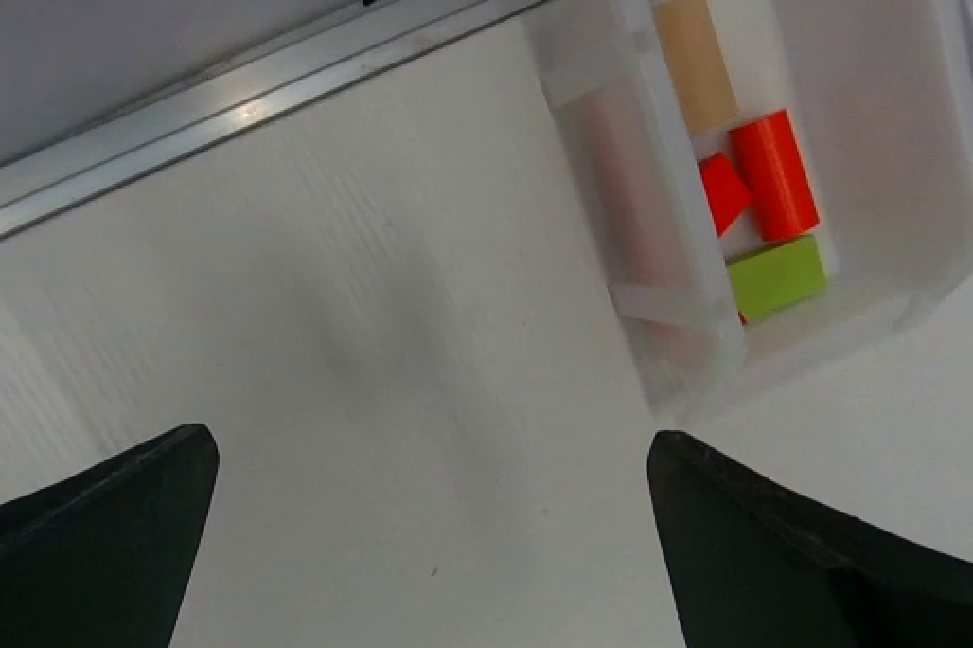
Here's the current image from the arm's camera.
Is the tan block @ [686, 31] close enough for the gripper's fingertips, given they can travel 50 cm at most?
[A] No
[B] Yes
[B]

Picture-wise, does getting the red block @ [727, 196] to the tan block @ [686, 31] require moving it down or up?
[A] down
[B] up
[B]

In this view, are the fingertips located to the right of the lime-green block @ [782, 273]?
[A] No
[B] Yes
[A]

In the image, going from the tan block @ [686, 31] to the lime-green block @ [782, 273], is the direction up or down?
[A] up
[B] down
[B]

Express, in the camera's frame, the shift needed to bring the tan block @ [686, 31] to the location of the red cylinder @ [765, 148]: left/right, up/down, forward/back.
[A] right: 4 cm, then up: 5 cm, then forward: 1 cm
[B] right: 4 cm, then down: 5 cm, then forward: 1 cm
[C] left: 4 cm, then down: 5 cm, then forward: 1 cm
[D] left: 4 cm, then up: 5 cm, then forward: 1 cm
[B]

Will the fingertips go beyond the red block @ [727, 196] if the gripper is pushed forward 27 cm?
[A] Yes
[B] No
[A]

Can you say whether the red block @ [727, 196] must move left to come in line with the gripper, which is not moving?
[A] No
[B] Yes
[B]

